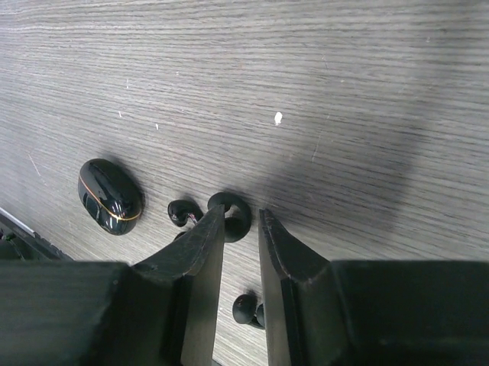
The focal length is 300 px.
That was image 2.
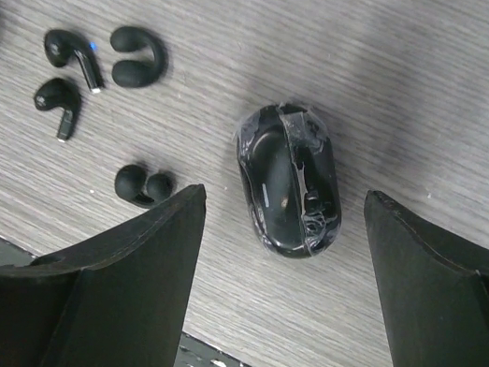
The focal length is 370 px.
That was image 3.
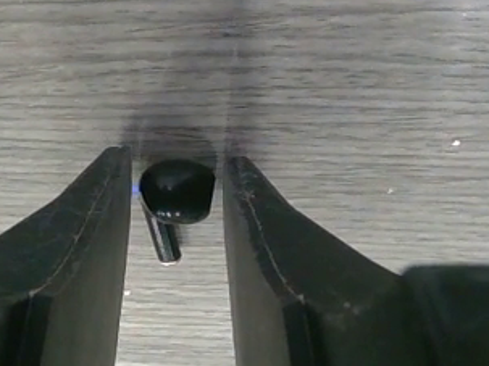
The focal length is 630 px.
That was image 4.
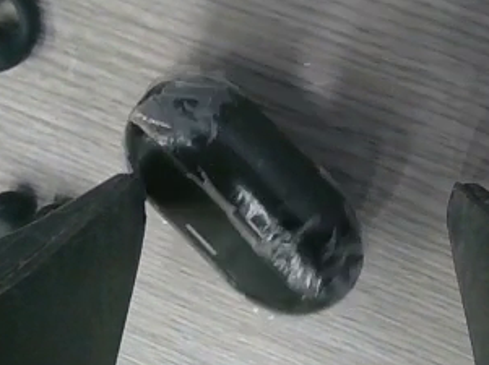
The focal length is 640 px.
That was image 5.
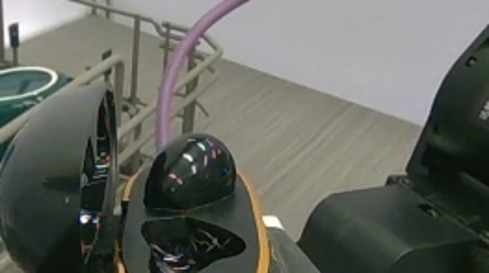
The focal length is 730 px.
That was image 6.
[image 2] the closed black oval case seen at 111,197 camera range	192 mm
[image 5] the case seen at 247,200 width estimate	31 mm
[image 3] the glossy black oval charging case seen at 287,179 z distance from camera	125 mm
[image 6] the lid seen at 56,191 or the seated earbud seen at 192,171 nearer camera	the lid
